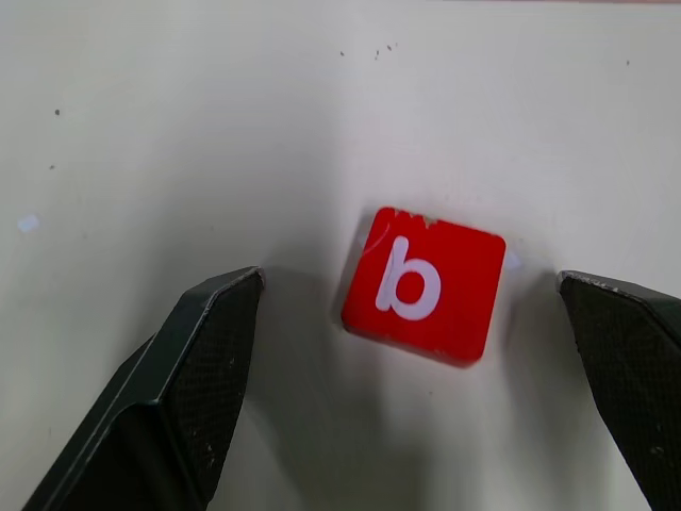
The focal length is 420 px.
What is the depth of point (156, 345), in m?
0.066
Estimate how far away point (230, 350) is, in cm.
7.9
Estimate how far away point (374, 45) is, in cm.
14.1
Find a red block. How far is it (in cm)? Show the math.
Pixel: (421, 293)
Endpoints: (357, 267), (493, 304)
Size in the image = sqrt((493 - 357)^2 + (304 - 267)^2) = 141 px
Physical size ≈ 3.2 cm
Depth = focal length * physical size / size in the image = 420 * 3.2 / 141 = 9.5 cm
